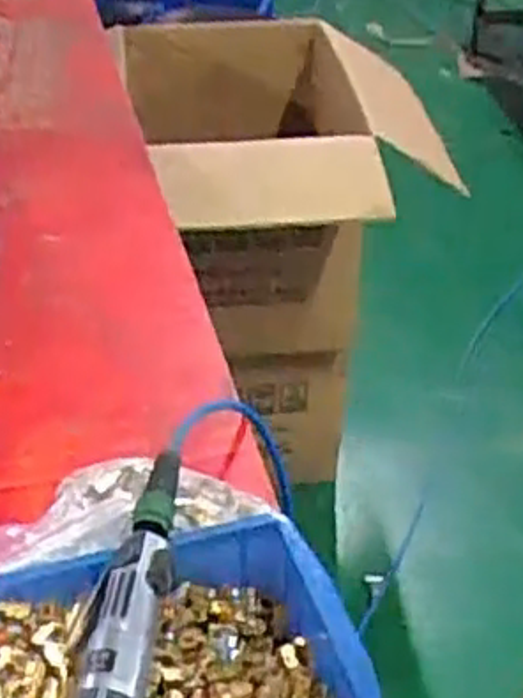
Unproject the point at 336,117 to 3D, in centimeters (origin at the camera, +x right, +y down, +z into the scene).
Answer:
(15.0, -46.6, 222.0)

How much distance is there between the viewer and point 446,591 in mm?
1821

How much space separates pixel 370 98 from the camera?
2081 mm

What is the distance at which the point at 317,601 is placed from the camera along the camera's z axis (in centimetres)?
73.2

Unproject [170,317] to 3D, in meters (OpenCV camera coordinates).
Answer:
(-0.097, -0.033, 1.137)

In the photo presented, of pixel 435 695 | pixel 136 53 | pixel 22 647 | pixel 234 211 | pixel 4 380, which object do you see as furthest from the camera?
pixel 136 53

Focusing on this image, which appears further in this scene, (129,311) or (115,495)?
(129,311)

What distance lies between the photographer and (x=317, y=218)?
1.55m

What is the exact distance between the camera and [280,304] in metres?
1.74

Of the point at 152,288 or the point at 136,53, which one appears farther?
the point at 136,53

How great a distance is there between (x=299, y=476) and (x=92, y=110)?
0.84 m

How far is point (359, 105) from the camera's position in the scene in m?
2.12

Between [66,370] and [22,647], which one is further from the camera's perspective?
[66,370]

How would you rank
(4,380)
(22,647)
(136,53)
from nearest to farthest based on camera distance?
(22,647) → (4,380) → (136,53)

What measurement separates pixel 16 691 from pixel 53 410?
1.303 ft

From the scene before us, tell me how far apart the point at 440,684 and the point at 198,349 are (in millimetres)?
902

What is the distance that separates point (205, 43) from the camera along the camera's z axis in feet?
6.42

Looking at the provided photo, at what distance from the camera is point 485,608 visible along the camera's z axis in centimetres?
181.8

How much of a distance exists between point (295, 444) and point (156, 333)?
2.894ft

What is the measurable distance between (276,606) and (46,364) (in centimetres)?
42.5

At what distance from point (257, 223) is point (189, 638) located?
0.87 m

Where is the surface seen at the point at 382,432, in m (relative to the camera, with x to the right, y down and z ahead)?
(0.232, 0.160, 2.047)

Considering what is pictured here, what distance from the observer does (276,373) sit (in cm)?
183.5
